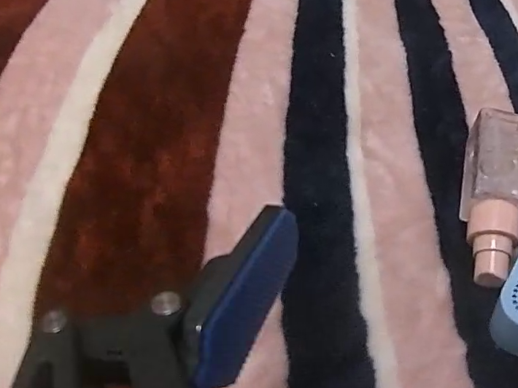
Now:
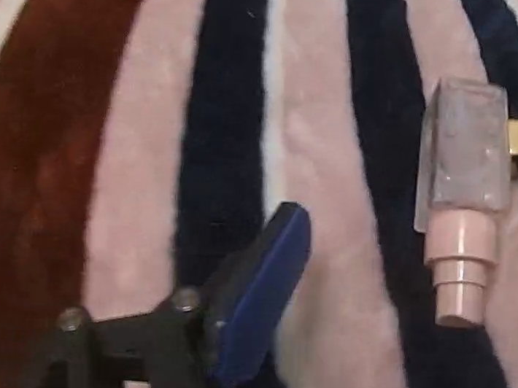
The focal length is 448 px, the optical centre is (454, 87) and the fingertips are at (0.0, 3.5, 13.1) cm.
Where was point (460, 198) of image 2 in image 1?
[494, 191]
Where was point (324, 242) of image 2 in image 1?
[395, 222]
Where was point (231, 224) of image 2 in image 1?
[325, 206]
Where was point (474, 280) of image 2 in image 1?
[503, 249]
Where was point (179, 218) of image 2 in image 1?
[286, 200]
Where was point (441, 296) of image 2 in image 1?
[478, 260]
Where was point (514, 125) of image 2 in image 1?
out of view
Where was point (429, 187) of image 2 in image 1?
[472, 185]
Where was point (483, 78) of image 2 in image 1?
[511, 110]
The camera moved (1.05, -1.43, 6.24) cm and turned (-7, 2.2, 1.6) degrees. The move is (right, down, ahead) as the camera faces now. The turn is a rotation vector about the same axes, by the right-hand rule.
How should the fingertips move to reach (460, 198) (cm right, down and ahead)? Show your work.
Match in image 1: (494, 191)
Lens distortion: small
Without the rotation = (494, 191) rotated by (7, -2.2, -1.6) degrees = (478, 134)
Disparity in y = 134 - 198 = -64 px
Pixels from centre = 134 - 87 = 47 px
Depth = (focal length * move down - pixels from centre * move ahead) / disparity = (448 * (-1.43) - 47 * 6.24) / (-64) = (-640.64 - 293.28) / (-64) = -933.92 / (-64) = 14.6 cm
Right of the camera = (x - centre x) * depth / focal length = (460 - 454) * 14.6 / 448 = 0.2 cm
Down from the camera = (y - centre y) * depth / focal length = (198 - 87) * 14.6 / 448 = 3.6 cm
From the fingertips = (right, down, depth) - fingertips = (0.2, 3.6, 14.6) - (0.0, 3.5, 13.1) = (0.2, 0.1, 1.5) cm
Between the fingers? maybe
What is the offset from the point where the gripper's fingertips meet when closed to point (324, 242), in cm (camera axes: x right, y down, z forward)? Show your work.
Match in image 1: (395, 222)
Lens distortion: large, but it mostly cancels out here
Without the rotation = (395, 222) rotated by (7, -2.2, -1.6) degrees = (382, 166)
Disparity in y = 166 - 242 = -76 px
Pixels from centre = 166 - 87 = 79 px
Depth = (focal length * move down - pixels from centre * move ahead) / disparity = (448 * (-1.43) - 79 * 6.24) / (-76) = (-640.64 - 492.96) / (-76) = -1133.6 / (-76) = 14.9 cm
Right of the camera ≈ -4.7 cm
Down from the camera ≈ 5.6 cm
From the fingertips = (right, down, depth) - fingertips = (-4.7, 5.6, 14.9) - (0.0, 3.5, 13.1) = (-4.7, 2.1, 1.8) cm
Between the fingers? no
